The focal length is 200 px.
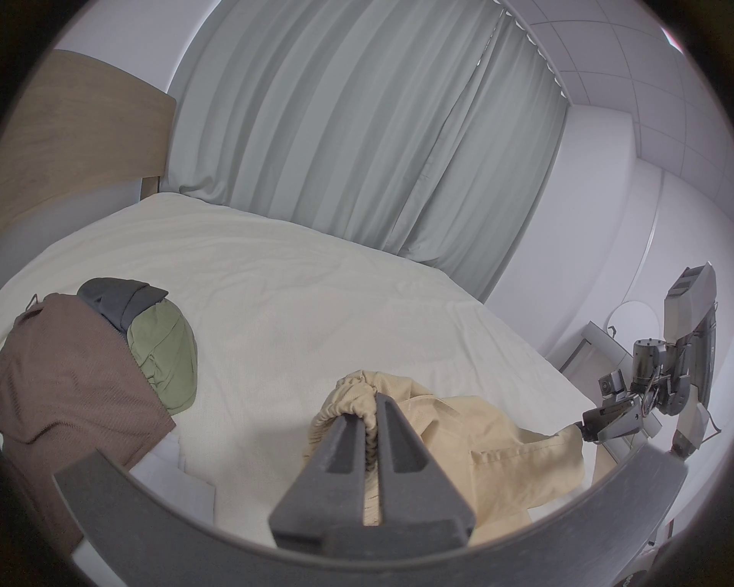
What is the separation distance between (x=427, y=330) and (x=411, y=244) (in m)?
0.981

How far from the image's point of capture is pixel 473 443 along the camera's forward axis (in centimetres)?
21.5

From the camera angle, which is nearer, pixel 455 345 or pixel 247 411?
pixel 247 411

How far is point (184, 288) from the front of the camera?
0.945 feet

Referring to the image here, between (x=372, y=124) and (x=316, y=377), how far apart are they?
3.980 feet

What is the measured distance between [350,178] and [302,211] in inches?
12.91

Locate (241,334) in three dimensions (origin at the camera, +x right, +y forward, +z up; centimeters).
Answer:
(-19.7, 27.8, -6.4)

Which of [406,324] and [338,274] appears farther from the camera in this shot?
[338,274]

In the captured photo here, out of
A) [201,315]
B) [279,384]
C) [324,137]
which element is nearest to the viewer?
[279,384]

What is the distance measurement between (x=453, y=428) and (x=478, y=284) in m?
2.005

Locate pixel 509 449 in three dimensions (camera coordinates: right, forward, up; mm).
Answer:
(207, 199, -226)

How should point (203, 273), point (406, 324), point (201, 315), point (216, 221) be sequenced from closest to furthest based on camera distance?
1. point (201, 315)
2. point (203, 273)
3. point (406, 324)
4. point (216, 221)

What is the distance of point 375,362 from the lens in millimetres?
352

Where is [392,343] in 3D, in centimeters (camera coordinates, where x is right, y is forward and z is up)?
(5.5, 42.2, -10.9)

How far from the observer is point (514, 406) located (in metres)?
0.367

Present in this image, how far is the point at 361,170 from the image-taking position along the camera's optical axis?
3.307 feet

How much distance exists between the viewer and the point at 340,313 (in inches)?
17.59

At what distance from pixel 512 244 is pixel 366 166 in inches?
65.55

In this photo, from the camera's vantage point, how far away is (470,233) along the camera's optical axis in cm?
147.3

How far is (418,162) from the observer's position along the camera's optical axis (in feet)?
3.549

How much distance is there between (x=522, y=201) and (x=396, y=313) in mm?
1874

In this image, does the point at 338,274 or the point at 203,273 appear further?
the point at 338,274

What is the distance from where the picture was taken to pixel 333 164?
94.0 cm
